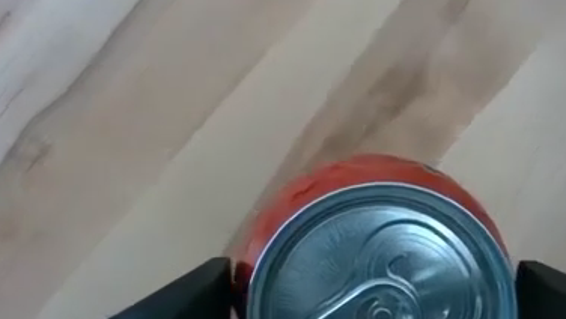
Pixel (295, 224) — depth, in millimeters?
92 mm
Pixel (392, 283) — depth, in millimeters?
92 mm
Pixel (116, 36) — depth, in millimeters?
219 mm
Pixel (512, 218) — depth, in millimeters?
201 mm
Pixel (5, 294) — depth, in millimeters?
220 mm
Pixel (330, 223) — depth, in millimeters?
92 mm
